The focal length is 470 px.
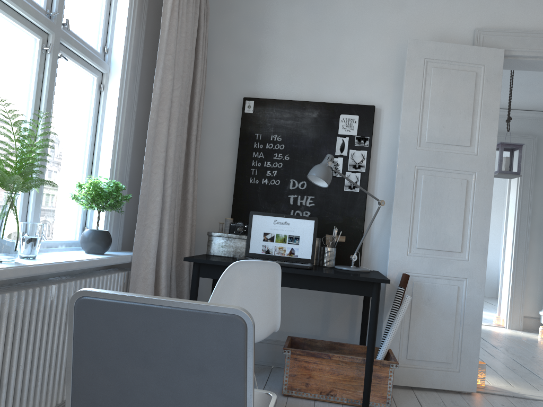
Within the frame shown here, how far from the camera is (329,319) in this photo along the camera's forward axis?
3.34 m

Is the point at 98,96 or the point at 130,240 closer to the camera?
the point at 98,96

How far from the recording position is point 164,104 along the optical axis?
8.92 feet

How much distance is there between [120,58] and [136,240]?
3.41ft

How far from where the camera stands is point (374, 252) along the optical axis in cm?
332

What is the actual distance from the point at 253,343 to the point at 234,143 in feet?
8.55

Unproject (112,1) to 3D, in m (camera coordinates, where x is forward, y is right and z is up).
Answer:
(2.67, -0.90, 1.20)

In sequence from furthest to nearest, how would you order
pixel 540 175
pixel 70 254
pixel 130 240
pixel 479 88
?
1. pixel 540 175
2. pixel 479 88
3. pixel 130 240
4. pixel 70 254

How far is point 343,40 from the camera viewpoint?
11.2 feet

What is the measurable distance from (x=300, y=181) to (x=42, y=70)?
1.80 meters

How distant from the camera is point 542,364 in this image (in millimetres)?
4222

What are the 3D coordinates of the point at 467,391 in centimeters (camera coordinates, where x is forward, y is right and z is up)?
(317, 132, -121)

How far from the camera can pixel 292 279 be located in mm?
2662

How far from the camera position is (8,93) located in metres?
1.96

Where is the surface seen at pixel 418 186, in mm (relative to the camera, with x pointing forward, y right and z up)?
(3166, 991, 174)

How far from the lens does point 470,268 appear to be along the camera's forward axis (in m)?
3.15

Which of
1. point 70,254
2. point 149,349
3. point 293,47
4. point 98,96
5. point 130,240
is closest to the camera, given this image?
point 149,349

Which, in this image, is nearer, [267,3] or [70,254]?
[70,254]

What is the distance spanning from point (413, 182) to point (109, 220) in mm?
1955

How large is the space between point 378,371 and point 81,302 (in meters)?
2.08

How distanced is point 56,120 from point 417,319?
2474 millimetres

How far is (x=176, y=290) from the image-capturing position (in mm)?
3155

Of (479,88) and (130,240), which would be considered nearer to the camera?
(130,240)
